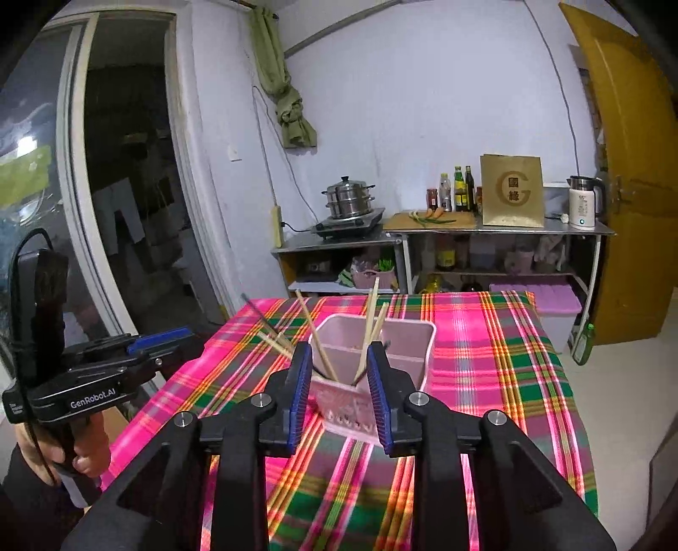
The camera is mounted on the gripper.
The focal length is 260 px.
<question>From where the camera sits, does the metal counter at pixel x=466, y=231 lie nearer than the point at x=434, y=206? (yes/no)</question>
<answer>Yes</answer>
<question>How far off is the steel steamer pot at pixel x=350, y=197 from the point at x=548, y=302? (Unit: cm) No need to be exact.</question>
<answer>119 cm</answer>
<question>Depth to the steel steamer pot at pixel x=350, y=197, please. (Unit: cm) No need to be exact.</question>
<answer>133 cm</answer>
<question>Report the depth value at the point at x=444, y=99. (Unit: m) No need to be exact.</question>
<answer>1.13 m</answer>
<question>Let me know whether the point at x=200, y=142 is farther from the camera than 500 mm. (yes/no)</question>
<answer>Yes</answer>
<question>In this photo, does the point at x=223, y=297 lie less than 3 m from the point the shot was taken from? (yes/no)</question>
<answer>Yes</answer>
